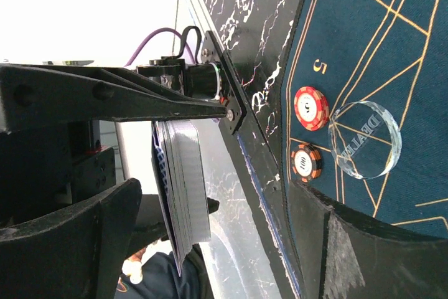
Ignoring left-right and up-down, how far ahead of the fingers along the gripper's pointing direction is the disc near (306, 157), in inches? No need to be exact.
Answer:
Around 4 in.
Are the gripper and the disc near (306, 157) aligned to within 2 in?
Answer:
No.
